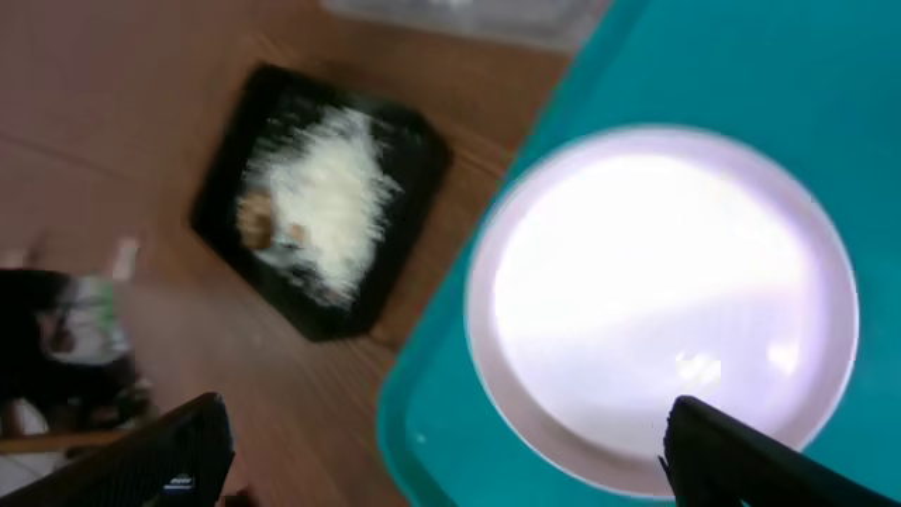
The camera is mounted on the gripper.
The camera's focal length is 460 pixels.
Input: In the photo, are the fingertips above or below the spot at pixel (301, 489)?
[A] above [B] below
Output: [A]
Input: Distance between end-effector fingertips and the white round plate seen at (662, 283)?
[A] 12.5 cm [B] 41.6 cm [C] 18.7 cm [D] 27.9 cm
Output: [C]
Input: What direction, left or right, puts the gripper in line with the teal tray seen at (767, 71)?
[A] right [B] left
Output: [A]
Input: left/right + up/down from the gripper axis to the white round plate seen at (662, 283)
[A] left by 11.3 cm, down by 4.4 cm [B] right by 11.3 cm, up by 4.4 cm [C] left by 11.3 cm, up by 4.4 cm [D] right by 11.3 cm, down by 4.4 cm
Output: [D]
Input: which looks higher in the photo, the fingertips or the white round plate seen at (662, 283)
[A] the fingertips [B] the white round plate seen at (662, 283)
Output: [B]
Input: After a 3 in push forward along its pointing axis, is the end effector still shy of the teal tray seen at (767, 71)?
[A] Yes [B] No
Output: [A]
